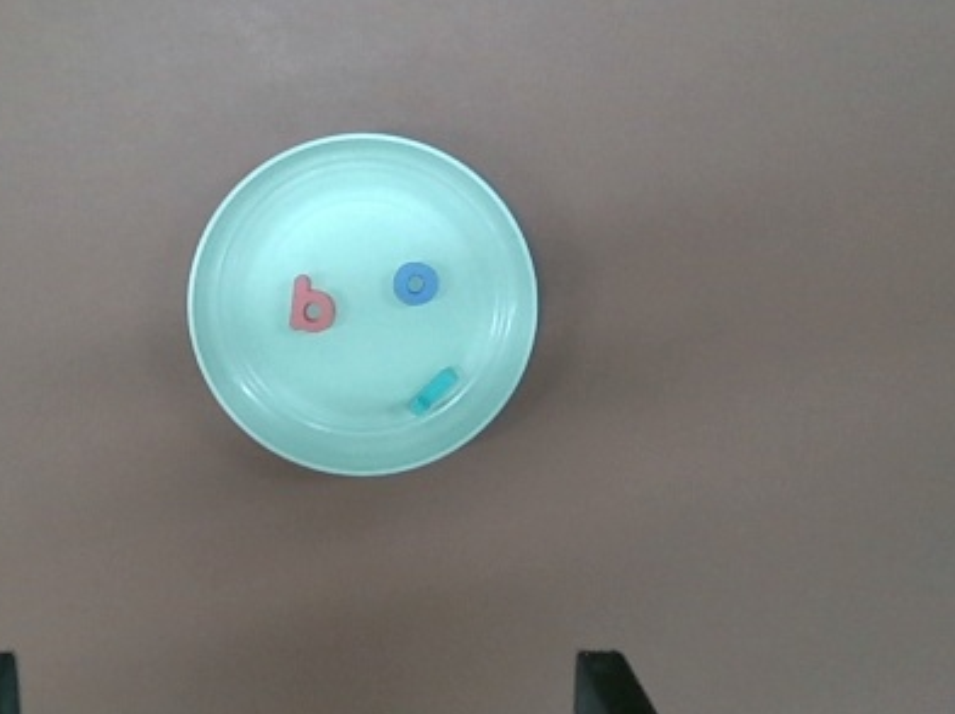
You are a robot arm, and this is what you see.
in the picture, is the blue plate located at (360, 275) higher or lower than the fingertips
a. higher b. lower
a.
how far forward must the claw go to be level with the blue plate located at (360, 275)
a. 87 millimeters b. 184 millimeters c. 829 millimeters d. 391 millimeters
d.
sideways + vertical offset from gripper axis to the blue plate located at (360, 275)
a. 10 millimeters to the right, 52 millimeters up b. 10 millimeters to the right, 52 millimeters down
a.
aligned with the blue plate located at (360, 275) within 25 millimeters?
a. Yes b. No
b.
